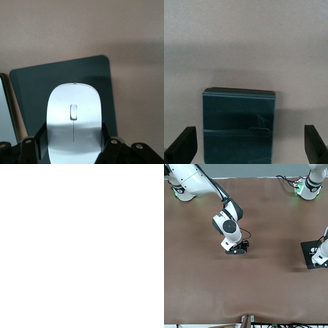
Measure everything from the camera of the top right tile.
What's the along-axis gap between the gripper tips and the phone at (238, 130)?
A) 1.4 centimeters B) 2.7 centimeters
A
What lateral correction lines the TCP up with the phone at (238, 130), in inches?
Left by 0.5 inches
